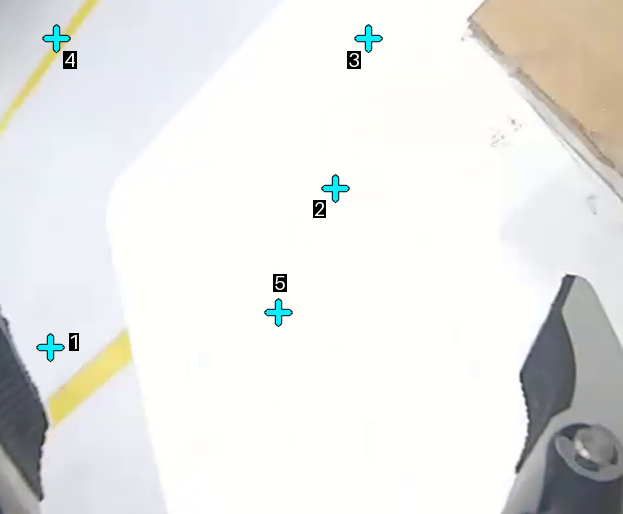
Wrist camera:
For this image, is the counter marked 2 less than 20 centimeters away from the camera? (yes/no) no
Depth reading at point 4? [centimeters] 231.9 centimeters
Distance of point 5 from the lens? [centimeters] 48.7 centimeters
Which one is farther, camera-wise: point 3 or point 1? point 1
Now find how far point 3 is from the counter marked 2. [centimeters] 13.4 centimeters
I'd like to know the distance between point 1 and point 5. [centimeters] 158.0 centimeters
